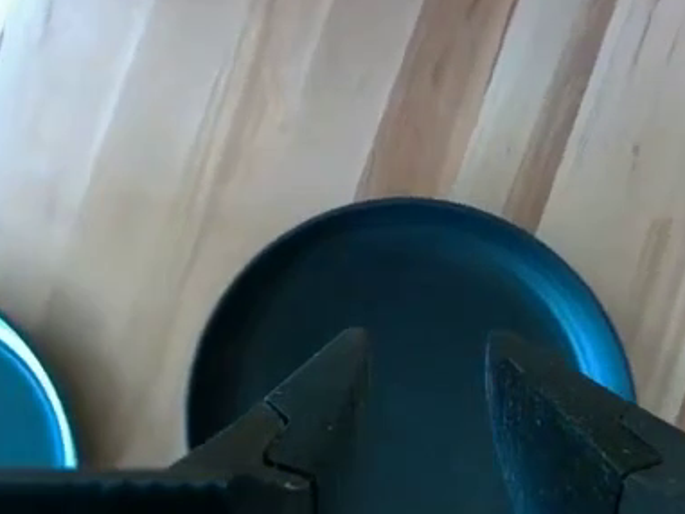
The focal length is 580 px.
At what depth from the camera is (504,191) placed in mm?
275

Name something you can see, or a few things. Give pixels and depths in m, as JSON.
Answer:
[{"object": "black plate", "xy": [405, 277], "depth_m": 0.273}]

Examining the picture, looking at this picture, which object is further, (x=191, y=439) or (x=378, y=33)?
(x=378, y=33)

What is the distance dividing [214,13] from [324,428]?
28.6 centimetres

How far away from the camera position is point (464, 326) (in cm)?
27.0

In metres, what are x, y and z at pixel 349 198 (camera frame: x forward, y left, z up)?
(0.288, -0.004, 0.029)

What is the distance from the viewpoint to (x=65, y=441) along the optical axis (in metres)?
0.28

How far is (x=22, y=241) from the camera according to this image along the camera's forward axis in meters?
0.32

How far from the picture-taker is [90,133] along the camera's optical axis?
12.35 inches

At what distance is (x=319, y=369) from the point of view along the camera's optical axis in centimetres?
8.6

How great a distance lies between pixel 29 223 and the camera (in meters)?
0.32

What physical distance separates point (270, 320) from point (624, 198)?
177mm

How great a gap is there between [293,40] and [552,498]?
268 mm

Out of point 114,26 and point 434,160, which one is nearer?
point 434,160

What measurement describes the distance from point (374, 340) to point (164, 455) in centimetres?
12.3

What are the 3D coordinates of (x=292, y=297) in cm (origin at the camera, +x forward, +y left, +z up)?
(27.8, 2.3, -1.9)

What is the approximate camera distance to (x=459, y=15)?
282 mm
